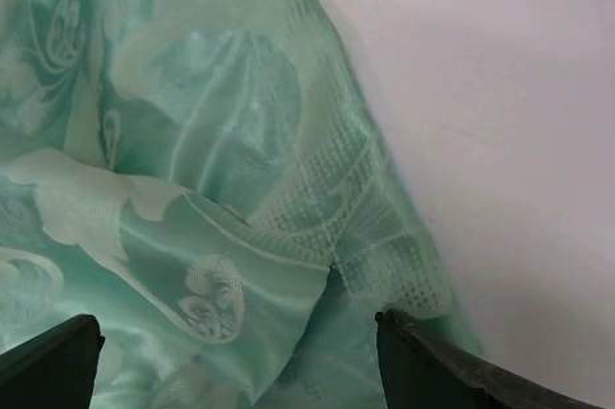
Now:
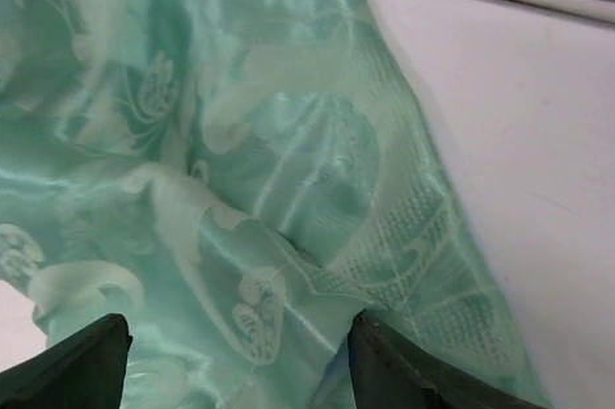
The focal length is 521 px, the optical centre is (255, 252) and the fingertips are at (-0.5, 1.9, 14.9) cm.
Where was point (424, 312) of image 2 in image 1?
[351, 259]
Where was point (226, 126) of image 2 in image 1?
[137, 70]
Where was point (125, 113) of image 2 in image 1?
[33, 63]
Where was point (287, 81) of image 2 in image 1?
[202, 19]
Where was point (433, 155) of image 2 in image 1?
[356, 92]
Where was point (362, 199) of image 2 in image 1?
[284, 143]
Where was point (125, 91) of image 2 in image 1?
[32, 39]
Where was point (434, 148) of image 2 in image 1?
[357, 85]
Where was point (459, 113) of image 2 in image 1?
[382, 47]
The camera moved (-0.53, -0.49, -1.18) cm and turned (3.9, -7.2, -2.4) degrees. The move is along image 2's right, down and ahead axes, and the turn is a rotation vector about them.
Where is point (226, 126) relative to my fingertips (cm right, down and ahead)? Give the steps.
Same point in image 1: (137, 70)
Lens distortion: small, but the parallax is too slight for a reliable depth
Estimated depth ≈ 23.7 cm
Right of the camera = (x − centre x) × depth ÷ focal length = (226 − 255) × 23.7 ÷ 521 = -1.3 cm
Down from the camera = (y − centre y) × depth ÷ focal length = (126 − 252) × 23.7 ÷ 521 = -5.7 cm
Offset = (right, down, depth) − fingertips = (-1.3, -5.7, 23.7) − (-0.5, 1.9, 14.9) = (-0.8, -7.6, 8.8) cm
Would the fingertips close on that exact spot? no
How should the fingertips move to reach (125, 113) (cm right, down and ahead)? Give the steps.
Same point in image 1: (33, 63)
Lens distortion: too large to triangulate
Estimated depth ≈ 28.7 cm
Right of the camera = (x − centre x) × depth ÷ focal length = (125 − 255) × 28.7 ÷ 521 = -7.2 cm
Down from the camera = (y − centre y) × depth ÷ focal length = (113 − 252) × 28.7 ÷ 521 = -7.7 cm
Offset = (right, down, depth) − fingertips = (-7.2, -7.7, 28.7) − (-0.5, 1.9, 14.9) = (-6.7, -9.6, 13.8) cm
Would the fingertips close on that exact spot? no
